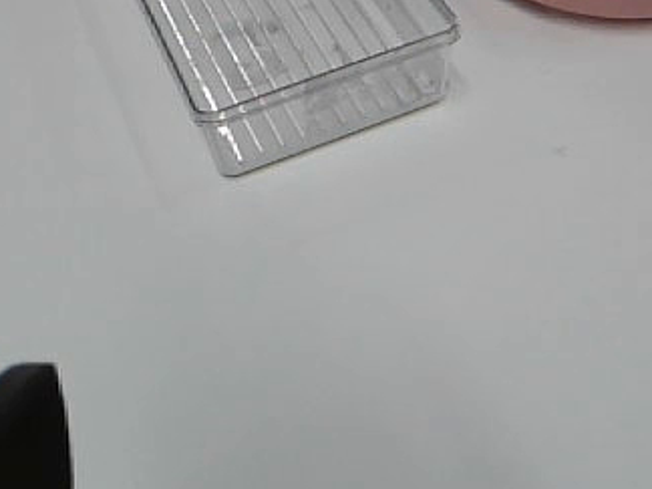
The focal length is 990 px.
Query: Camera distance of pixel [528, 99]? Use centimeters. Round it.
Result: 49 cm
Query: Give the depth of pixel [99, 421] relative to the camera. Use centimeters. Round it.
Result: 40 cm
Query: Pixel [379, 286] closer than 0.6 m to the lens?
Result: Yes
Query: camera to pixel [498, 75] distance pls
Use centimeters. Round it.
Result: 50 cm
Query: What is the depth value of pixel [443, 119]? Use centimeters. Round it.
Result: 49 cm
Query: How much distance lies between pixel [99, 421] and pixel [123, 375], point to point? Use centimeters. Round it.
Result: 2 cm
